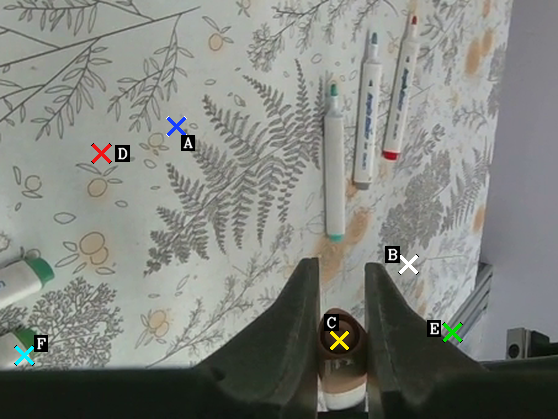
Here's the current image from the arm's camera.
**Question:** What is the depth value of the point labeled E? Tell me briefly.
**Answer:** 0.707 m or so.

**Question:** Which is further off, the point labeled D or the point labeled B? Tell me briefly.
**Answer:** Probably the point labeled B.

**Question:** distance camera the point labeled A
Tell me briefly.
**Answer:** Estimated at 0.255 m.

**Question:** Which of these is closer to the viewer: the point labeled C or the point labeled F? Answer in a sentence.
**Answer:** It looks like the point labeled C is nearer.

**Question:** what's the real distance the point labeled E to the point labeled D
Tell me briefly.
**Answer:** 0.602 m or so.

